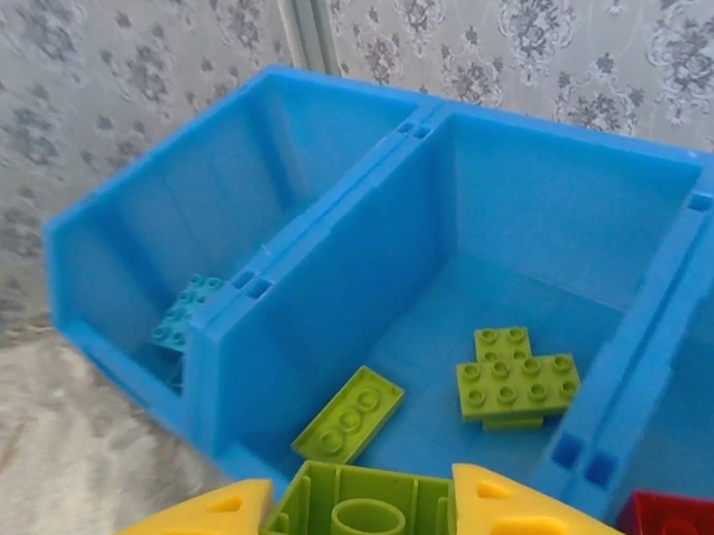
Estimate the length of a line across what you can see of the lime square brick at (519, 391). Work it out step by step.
Actual size ≈ 3.1 cm
Edge pixels: (516, 362), (522, 418)
Apparent size = √((522 - 516)² + (418 - 362)²) = 56 px
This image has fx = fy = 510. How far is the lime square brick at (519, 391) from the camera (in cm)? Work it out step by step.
Depth = focal length · actual size / apparent size = 510 · 3.1 / 56 = 28.2 cm
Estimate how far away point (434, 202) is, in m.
0.319
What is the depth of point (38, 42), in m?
0.395
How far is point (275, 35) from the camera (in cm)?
53.8
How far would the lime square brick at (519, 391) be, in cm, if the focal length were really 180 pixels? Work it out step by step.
Depth = focal length · actual size / apparent size = 180 · 3.1 / 56 = 10.0 cm
